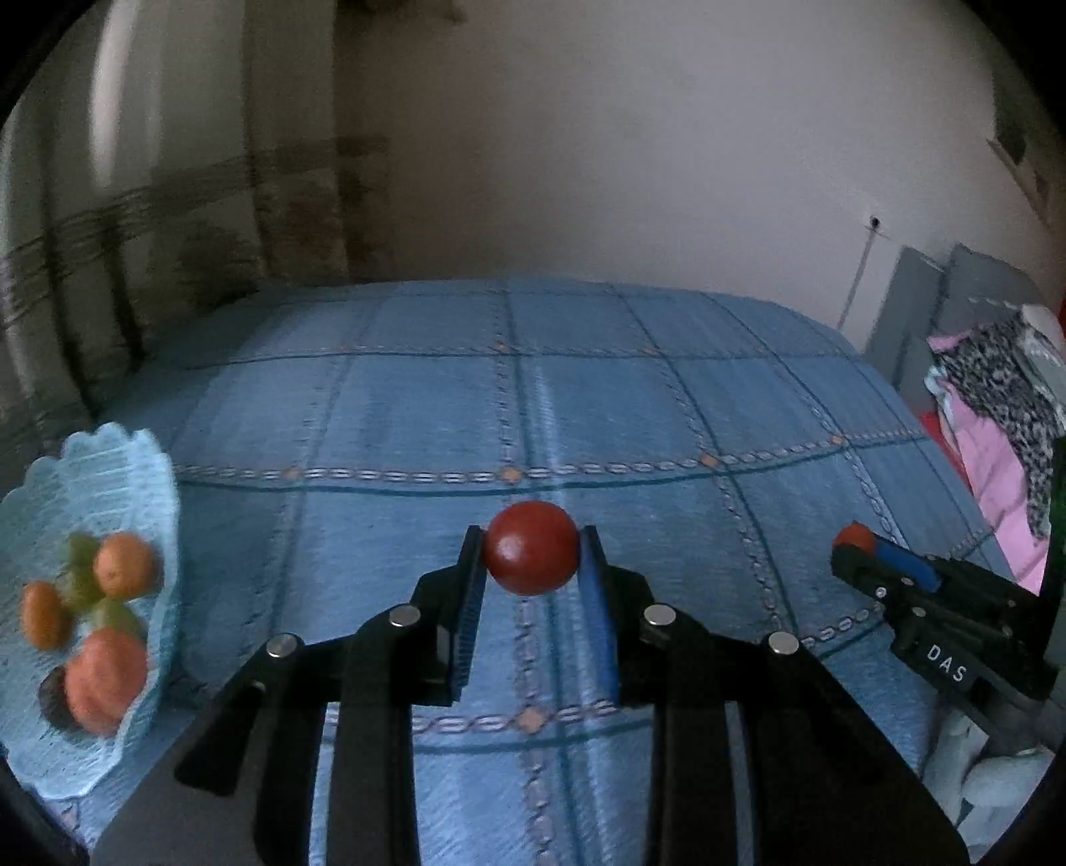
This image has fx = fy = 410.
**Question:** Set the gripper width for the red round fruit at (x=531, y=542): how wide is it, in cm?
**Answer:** 3 centimeters.

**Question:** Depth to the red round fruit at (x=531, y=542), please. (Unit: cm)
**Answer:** 11 centimeters.

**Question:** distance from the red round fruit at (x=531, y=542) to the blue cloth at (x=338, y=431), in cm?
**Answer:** 18 centimeters.

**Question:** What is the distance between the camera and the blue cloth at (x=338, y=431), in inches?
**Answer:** 9 inches.

